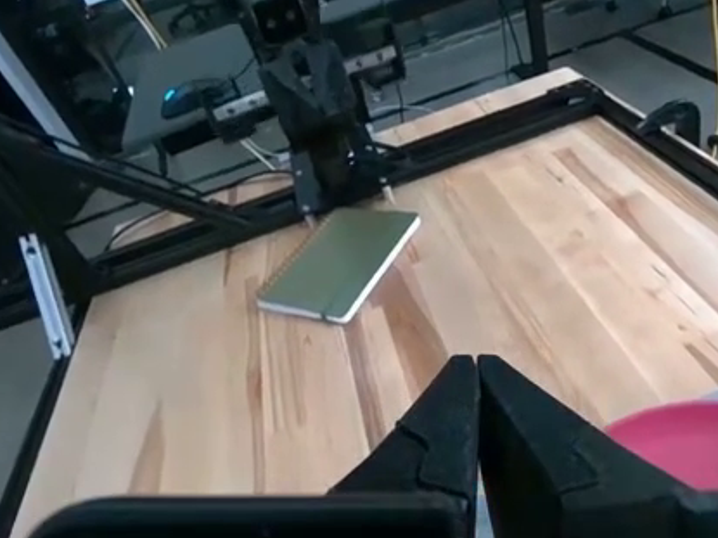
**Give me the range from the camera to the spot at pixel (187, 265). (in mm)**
772 mm

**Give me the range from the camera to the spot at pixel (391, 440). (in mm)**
70 mm

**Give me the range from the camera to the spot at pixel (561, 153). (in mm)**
701 mm

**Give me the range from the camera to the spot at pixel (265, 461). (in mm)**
477 mm

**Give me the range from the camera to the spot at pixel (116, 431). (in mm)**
565 mm

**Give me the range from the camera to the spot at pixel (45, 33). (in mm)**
3357 mm

